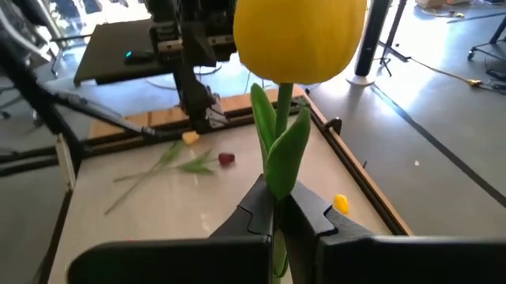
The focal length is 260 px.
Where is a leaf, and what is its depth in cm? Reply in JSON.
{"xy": [287, 150], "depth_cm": 8.8}
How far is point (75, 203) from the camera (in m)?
0.646
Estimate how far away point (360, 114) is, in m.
2.269
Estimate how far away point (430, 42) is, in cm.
325.7
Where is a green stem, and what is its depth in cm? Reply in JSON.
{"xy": [285, 91], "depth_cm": 9.4}
